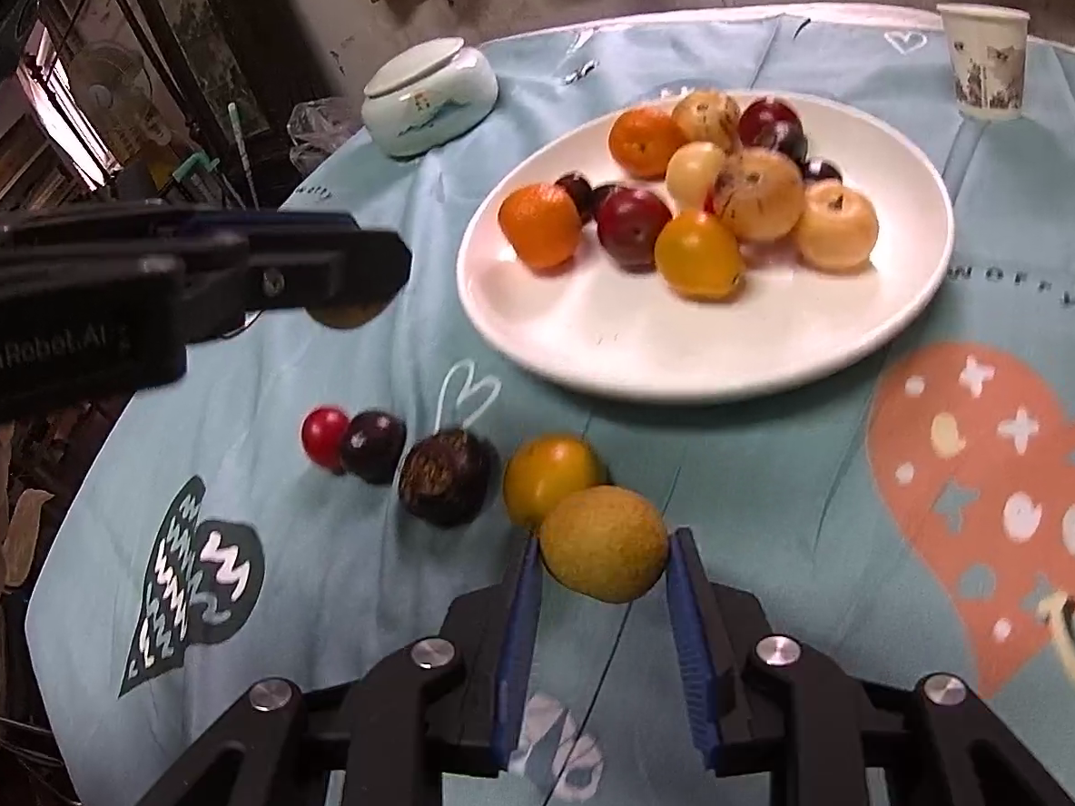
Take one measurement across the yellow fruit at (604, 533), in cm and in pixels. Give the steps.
Actual span ≈ 2.6 cm
Endpoints: (580, 594), (623, 487)
Span in the image = √((623 - 580)² + (594 - 487)²) = 115 px
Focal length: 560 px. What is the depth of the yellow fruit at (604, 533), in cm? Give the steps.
Depth = focal length × actual span / span in the image = 560 × 2.6 / 115 = 12.7 cm
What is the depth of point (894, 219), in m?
0.243
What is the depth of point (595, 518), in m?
0.118
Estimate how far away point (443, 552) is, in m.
0.220
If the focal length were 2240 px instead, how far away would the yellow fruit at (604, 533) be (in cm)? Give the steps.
Depth = focal length × actual span / span in the image = 2240 × 2.6 / 115 = 50.6 cm
